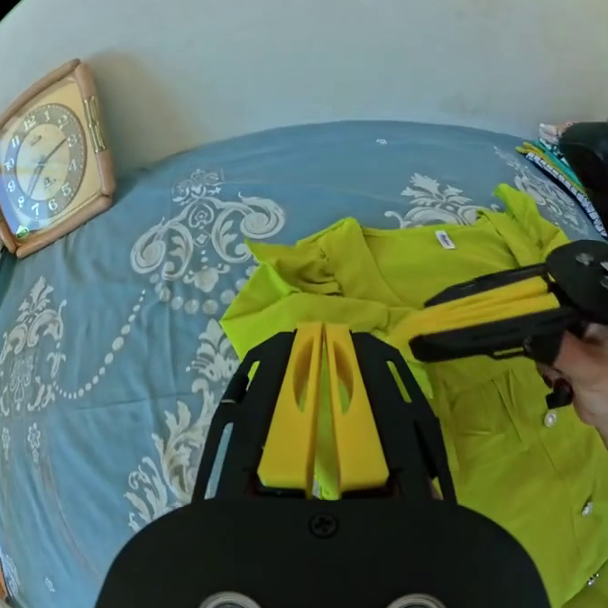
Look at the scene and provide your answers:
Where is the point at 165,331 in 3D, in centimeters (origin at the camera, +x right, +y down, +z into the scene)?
(-16.0, 2.8, 26.8)

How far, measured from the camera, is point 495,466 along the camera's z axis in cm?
15.9

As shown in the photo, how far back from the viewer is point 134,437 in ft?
0.677

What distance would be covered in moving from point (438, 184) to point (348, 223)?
24.3cm

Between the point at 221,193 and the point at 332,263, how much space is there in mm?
255

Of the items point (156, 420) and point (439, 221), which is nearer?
point (156, 420)

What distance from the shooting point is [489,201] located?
1.210 ft

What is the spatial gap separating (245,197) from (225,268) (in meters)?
0.145

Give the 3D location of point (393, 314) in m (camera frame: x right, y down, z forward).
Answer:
(0.091, 0.009, 0.247)

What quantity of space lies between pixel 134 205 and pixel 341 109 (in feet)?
1.649

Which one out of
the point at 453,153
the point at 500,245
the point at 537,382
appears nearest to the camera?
the point at 537,382

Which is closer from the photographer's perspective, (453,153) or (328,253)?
(328,253)

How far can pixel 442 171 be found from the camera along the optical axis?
41.1 centimetres

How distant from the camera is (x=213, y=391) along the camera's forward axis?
0.230 metres

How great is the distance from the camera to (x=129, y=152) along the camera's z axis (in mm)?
467

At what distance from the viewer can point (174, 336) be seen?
264mm

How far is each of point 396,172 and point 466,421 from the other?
40.6 centimetres

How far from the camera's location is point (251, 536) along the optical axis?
0.130ft

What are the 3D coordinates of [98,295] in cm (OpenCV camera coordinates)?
(-30.5, -2.2, 30.9)

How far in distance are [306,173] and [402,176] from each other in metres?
0.167

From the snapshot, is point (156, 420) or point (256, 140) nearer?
point (156, 420)

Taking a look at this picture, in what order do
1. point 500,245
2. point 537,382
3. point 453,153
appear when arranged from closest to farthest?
point 537,382 → point 500,245 → point 453,153

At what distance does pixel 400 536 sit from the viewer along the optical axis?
3.7 cm
